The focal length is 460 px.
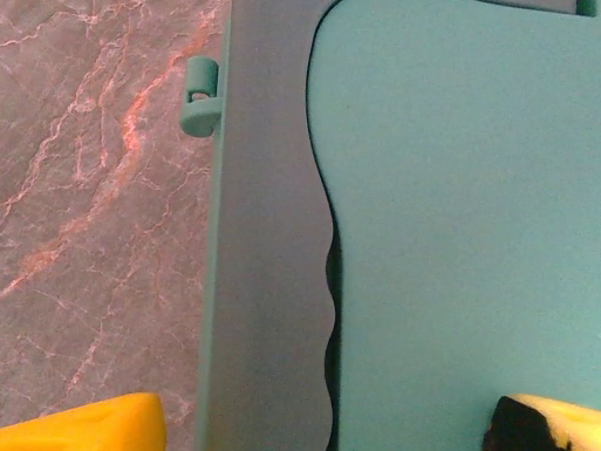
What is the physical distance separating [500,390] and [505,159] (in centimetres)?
4.7

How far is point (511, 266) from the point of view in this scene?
9.1 cm

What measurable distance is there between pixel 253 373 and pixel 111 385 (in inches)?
6.73

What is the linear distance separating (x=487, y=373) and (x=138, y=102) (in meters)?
0.219

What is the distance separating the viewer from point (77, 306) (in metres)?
0.227

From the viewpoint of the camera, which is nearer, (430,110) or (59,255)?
(430,110)

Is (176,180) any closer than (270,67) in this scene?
No

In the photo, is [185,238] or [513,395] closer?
[513,395]

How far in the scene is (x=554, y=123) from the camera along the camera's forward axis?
0.098 meters

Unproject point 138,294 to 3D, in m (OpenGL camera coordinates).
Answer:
(-0.080, -0.034, -0.230)

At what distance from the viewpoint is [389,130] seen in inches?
3.66

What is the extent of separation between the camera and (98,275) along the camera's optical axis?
0.754ft

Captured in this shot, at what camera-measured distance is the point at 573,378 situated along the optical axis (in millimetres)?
89

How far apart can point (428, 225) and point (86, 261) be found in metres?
0.192

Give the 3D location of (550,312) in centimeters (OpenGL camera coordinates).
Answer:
(5.1, -1.8, -9.1)

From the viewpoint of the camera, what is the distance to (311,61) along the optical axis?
93 mm

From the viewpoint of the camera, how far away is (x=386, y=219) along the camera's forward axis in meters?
0.090

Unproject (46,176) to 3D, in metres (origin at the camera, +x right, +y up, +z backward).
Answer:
(-0.126, 0.024, -0.235)

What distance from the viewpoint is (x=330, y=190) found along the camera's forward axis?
3.53 inches

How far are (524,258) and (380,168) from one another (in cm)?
3.5

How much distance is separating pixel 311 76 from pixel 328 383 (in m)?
0.059
